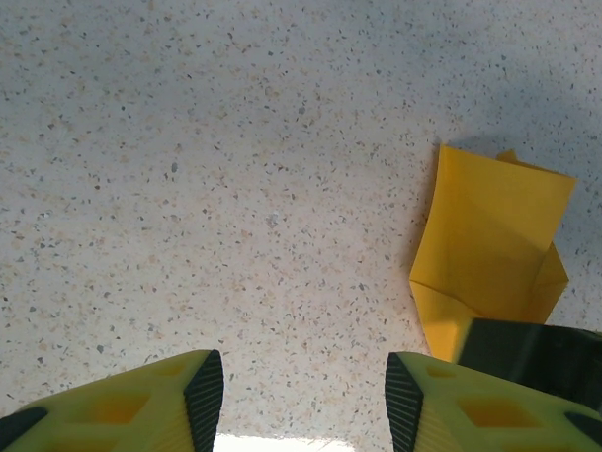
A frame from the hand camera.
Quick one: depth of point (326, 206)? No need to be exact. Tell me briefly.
24 centimeters, roughly.

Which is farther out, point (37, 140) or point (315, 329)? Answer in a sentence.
That would be point (315, 329).

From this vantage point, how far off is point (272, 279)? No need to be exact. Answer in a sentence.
The depth is 23 centimeters.

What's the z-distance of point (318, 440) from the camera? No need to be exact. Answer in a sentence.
Point (318, 440) sits about 24 centimeters away.

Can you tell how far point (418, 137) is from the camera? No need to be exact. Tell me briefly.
27 centimeters, roughly.

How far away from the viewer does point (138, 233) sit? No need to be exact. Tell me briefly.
Approximately 21 centimeters.

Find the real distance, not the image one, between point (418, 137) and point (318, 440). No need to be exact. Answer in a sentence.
It's about 21 centimeters.

